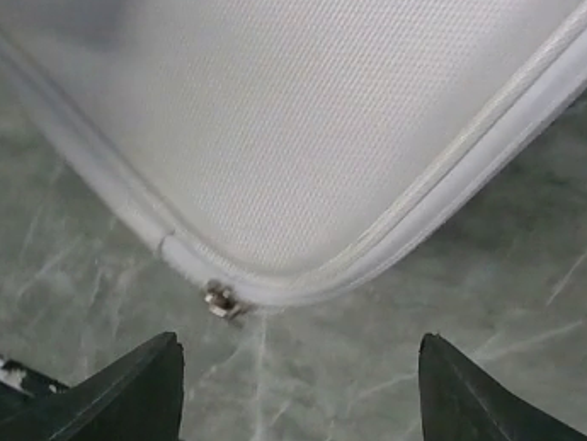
[request] If you stretched a string from the point at (176,167) straight to the point at (140,171), how long would it be? In inches, please.
[reply] 0.5 inches
[request] How far is the point at (570,82) from where the picture was taken?
Options: 6.2 inches | 13.2 inches | 2.9 inches
[reply] 6.2 inches
[request] Compute the norm of the vector from the point at (370,188) to the point at (570,82).
Options: 2.1 inches | 3.6 inches | 1.3 inches
[reply] 2.1 inches
[request] Under 14 inches from the camera, the point at (181,148)?
Options: No | Yes
[reply] Yes
[request] So is the point at (441,120) further from the camera than 3 inches, would you say?
Options: No | Yes
[reply] Yes
[request] Order the point at (545,303) and the point at (370,188) by distance to the camera: which is closest?
Options: the point at (545,303) | the point at (370,188)
[reply] the point at (370,188)
[request] The point at (140,171) is how far from the camera?
Options: 12.3 inches | 3.2 inches | 7.8 inches | 5.0 inches
[reply] 7.8 inches
[request] In this picture, how far from the camera is the point at (176,167)?
Options: 15.9 inches | 7.6 inches | 1.7 inches | 3.6 inches
[reply] 7.6 inches
